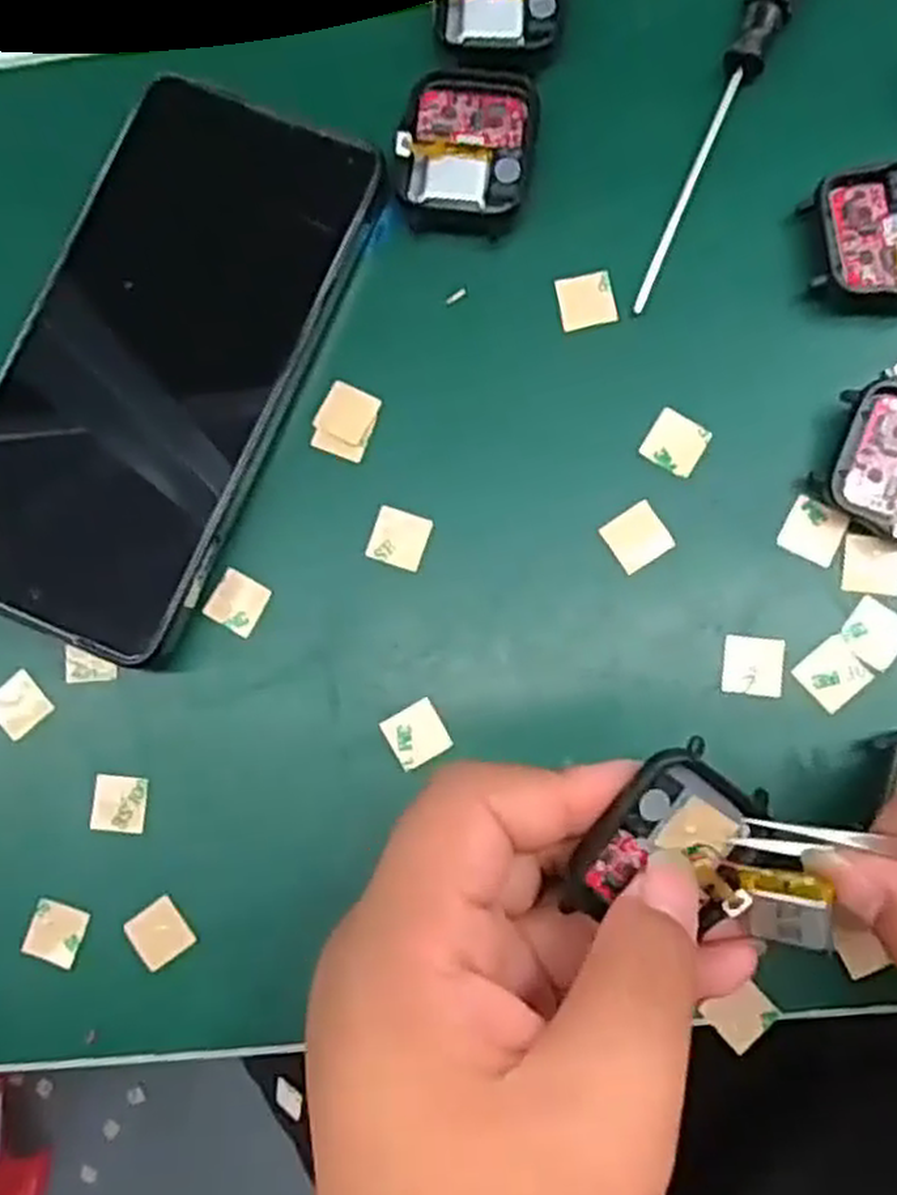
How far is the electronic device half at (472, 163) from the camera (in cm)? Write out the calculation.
Edge pixels: (463, 69), (463, 233)
True span ~ 4.7 cm
Span in pixels = 233 - 69 = 164 px
Focal length ~ 930 px
Distance from the camera = focal length * true span / span in pixels = 930 * 4.7 / 164 = 26.7 cm
